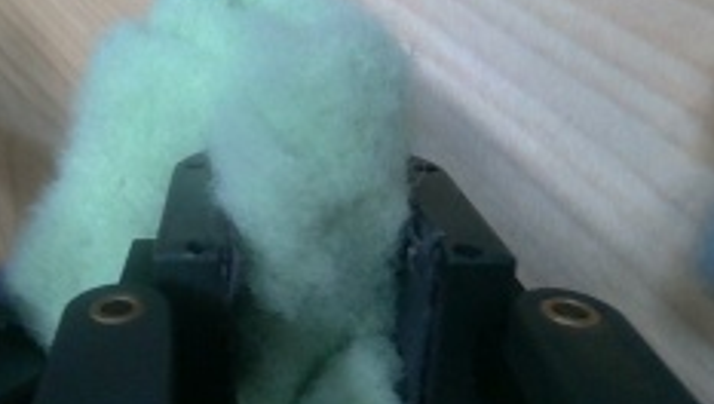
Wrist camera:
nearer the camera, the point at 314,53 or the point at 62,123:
the point at 314,53
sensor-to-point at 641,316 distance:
4.7in
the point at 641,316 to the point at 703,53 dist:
2.0in
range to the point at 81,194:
3.5in
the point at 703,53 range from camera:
5.3in
